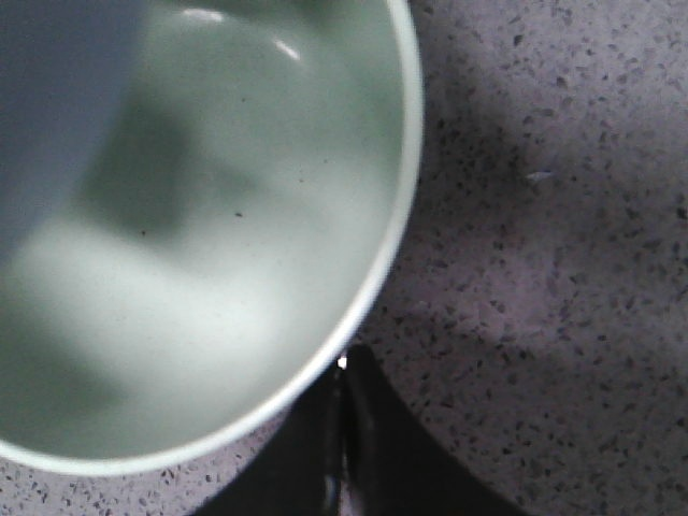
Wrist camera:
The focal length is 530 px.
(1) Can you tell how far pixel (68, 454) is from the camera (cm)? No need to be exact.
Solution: 11 cm.
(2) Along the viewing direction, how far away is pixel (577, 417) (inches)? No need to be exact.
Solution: 5 in.
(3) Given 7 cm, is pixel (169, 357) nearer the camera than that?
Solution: No.
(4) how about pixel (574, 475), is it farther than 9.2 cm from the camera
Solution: Yes.
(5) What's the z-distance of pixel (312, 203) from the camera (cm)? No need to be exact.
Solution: 15 cm.
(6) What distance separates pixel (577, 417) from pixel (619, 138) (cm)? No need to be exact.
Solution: 7 cm.
